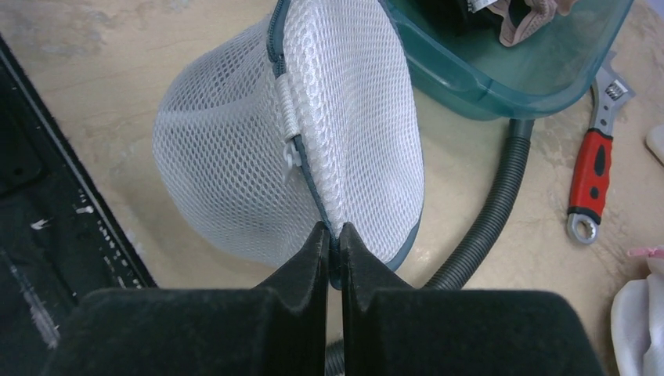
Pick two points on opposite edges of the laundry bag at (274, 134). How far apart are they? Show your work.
Actual span ≈ 15.4 cm
Edges: (153, 134), (418, 134)
Apparent span = 418 - 153 = 265 px
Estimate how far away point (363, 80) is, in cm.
17.4
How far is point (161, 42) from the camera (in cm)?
31.5
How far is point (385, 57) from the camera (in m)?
0.190
